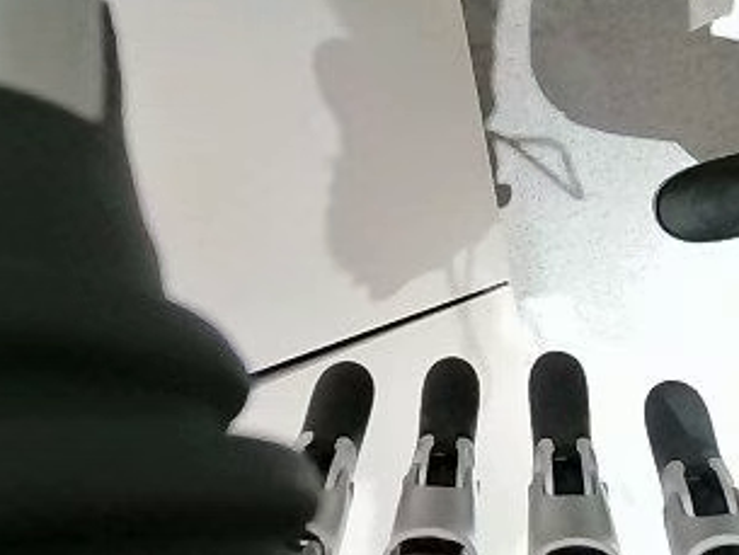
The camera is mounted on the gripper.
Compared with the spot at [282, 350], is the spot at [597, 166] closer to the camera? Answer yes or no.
no
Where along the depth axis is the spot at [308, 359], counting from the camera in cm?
It's 25.6 cm away.
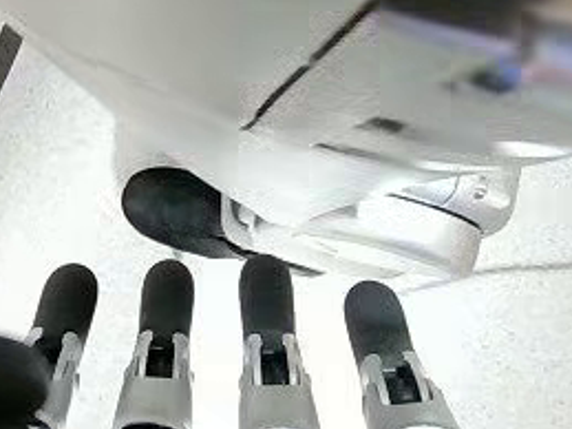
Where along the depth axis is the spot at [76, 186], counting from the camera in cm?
It's 57.4 cm away.
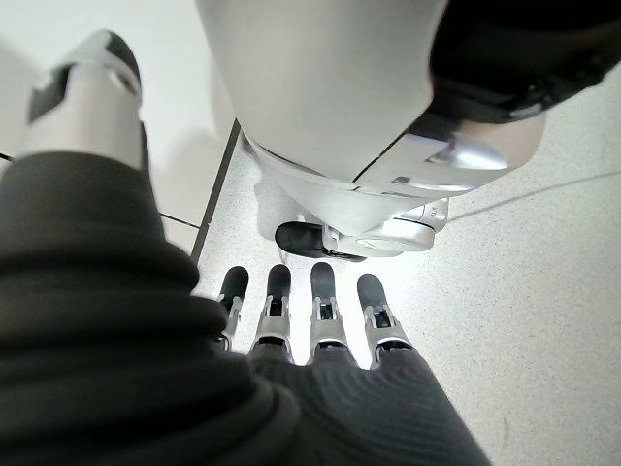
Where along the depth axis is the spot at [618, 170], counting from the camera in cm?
It's 67.3 cm away.
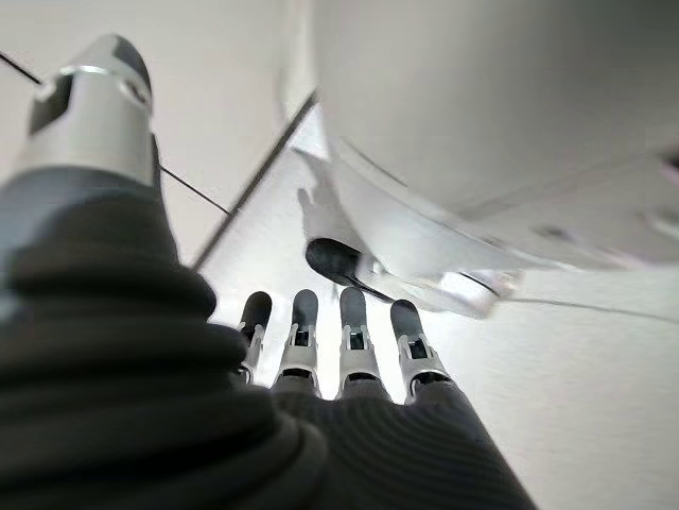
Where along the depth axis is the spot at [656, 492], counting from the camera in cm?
It's 55.6 cm away.
